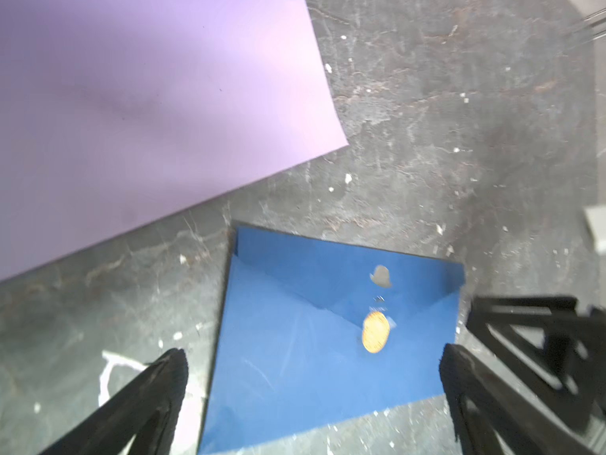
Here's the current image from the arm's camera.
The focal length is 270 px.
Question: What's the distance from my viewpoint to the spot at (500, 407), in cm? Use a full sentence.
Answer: The spot at (500, 407) appears at a camera distance of 6.8 centimetres.

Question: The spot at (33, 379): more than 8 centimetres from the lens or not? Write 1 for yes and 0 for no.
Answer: 1

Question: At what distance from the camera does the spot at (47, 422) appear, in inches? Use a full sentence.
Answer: The spot at (47, 422) lies at roughly 4.4 inches from the camera.

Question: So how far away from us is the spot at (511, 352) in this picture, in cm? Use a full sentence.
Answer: The depth of the spot at (511, 352) is 18.1 centimetres.

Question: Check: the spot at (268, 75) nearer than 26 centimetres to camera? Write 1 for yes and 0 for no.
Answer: 1

